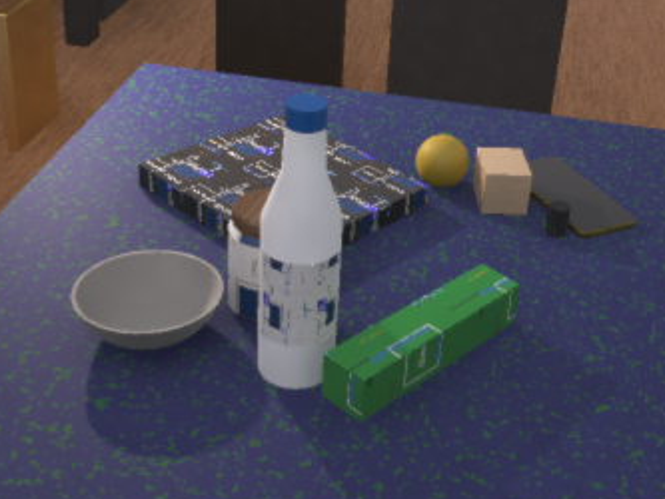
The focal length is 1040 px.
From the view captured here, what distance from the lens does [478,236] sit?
40.58 inches

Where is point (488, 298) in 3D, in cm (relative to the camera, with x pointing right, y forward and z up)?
(13.1, 87.0, -4.1)

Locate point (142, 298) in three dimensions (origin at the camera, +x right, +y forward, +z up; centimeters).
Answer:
(-15.7, 91.6, -3.9)

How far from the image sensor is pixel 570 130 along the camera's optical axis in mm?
1248

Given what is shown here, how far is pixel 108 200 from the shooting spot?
1.06 m

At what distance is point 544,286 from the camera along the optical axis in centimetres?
96.0

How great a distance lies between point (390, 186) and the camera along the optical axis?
41.61 inches

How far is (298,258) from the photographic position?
76.7 centimetres

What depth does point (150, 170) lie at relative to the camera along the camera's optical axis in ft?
3.49

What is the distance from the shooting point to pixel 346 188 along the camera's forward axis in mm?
1050
